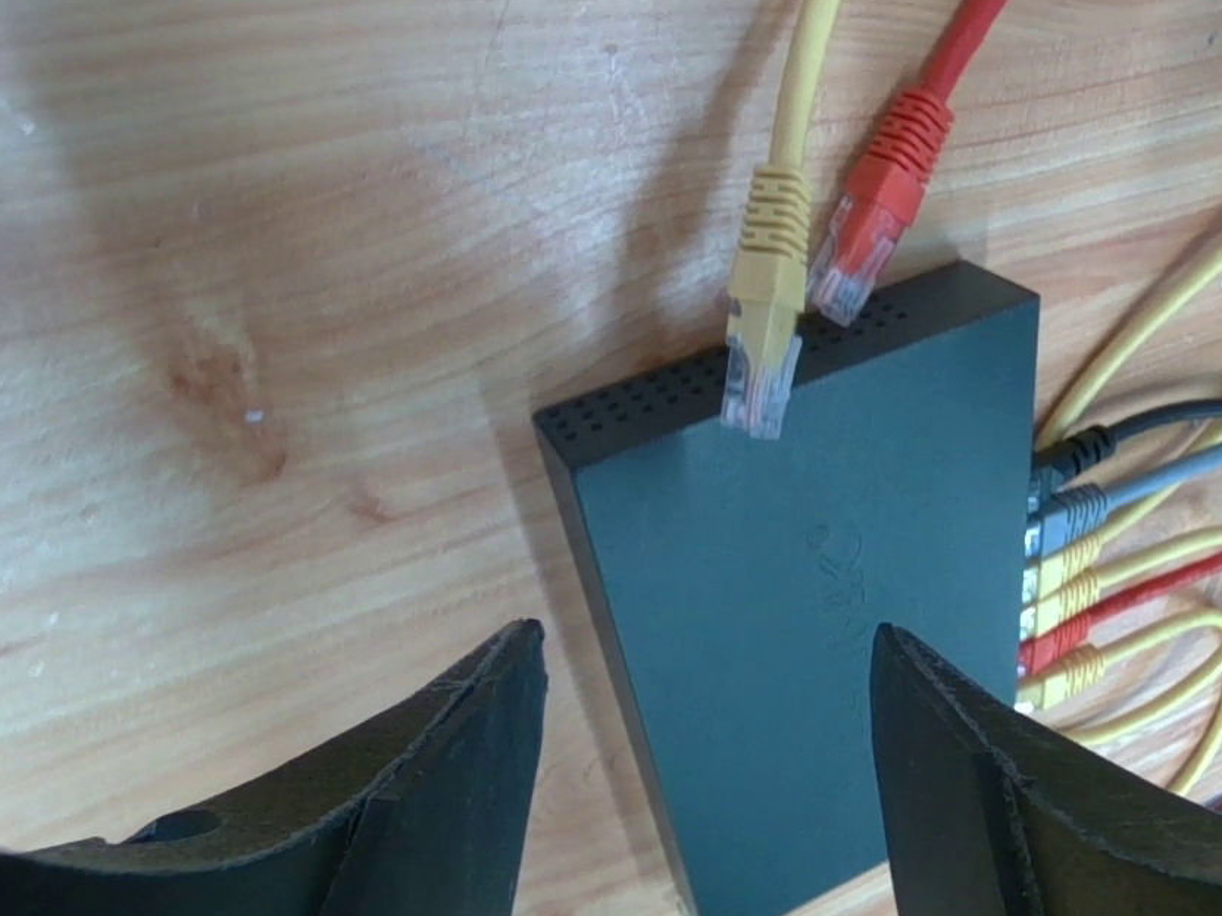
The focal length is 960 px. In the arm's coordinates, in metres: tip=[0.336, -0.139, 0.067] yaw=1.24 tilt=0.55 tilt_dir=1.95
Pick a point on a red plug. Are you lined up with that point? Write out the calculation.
Red plug: pixel (883, 194)
Where the gripper would land: (629, 548)
Offset right in the picture ≈ 0.057 m
Offset up in the picture ≈ 0.056 m
Picture right, in the arm's axes = (cos(yaw), sin(yaw)) = (cos(1.24), sin(1.24)) = (0.325, 0.946)
Picture up, in the arm's axes = (-sin(yaw), cos(yaw)) = (-0.946, 0.325)
Move = offset right · picture right + offset up · picture up = 0.057 · (0.325, 0.946) + 0.056 · (-0.946, 0.325) = (-0.034, 0.072) m
New position = tip + move = (0.336, -0.139) + (-0.034, 0.072) = (0.302, -0.067) m
Length of the move = √((-0.034)² + 0.072²) = 0.080 m
Lined up (within 0.02 m)? 0.080 ≥ 0.02, so no
